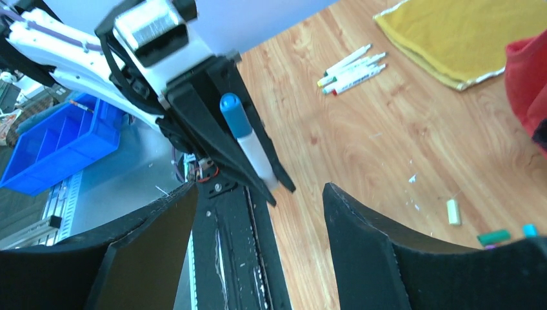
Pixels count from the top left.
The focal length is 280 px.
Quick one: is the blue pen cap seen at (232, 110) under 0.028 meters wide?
Yes.
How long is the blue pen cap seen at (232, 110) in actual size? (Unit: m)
About 0.030 meters.
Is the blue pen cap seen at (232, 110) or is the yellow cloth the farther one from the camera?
The yellow cloth.
